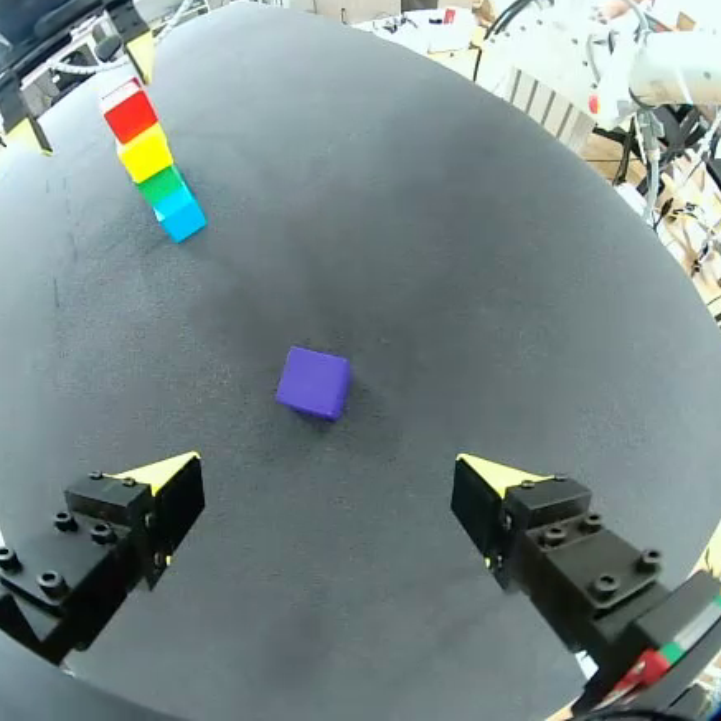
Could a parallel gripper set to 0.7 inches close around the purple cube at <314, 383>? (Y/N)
N.
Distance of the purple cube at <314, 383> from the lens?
Around 6.8 inches.
